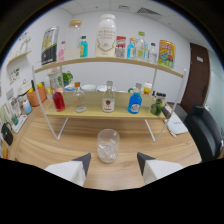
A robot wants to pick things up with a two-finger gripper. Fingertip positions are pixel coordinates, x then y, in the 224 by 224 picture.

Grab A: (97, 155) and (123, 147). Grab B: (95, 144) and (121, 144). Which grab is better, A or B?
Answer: B

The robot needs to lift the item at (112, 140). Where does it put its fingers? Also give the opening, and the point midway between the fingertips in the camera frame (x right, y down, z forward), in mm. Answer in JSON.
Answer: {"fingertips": [[94, 141], [122, 142]], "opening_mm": 82, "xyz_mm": [-11, 89, 251]}

